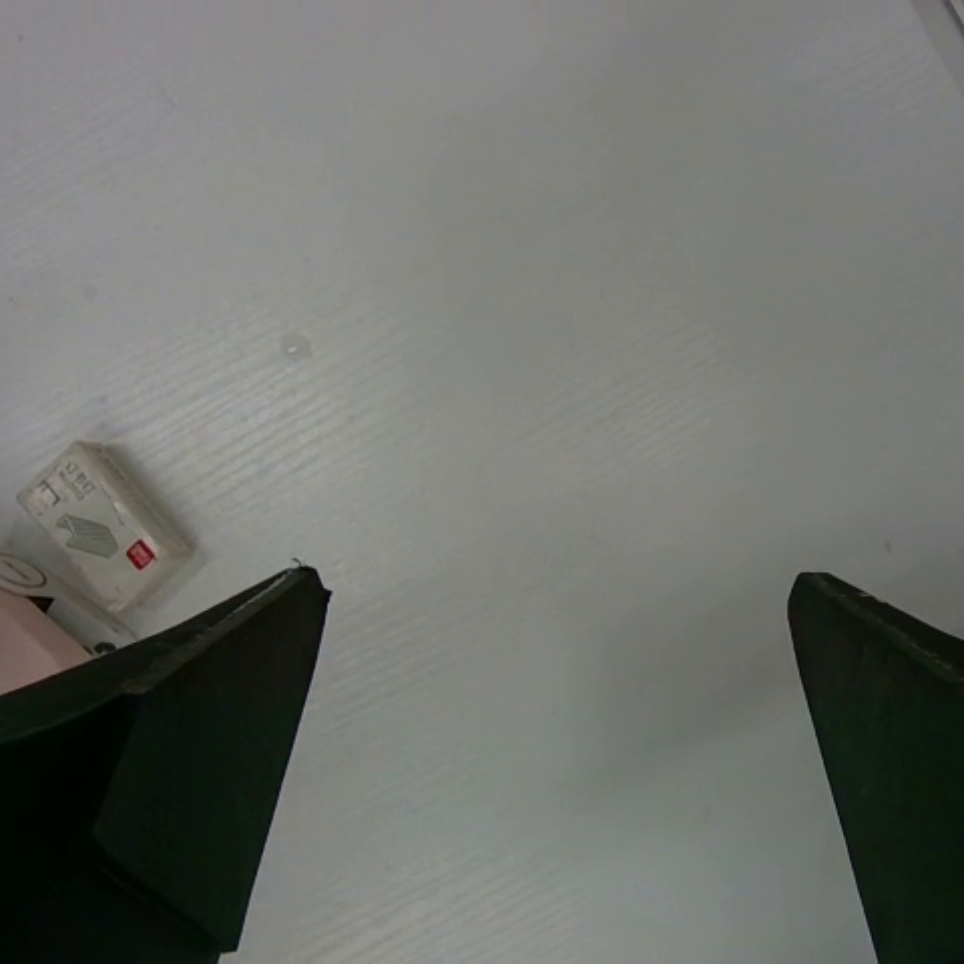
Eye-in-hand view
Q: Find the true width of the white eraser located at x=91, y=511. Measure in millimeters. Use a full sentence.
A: From the image, the width of the white eraser located at x=91, y=511 is estimated at 32 mm.
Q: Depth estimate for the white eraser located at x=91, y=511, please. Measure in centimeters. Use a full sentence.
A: The distance from the camera to the white eraser located at x=91, y=511 is 27 cm.
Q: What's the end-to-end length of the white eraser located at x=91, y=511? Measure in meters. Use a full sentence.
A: In the real world, the longest dimension of the white eraser located at x=91, y=511 is about 0.06 m.
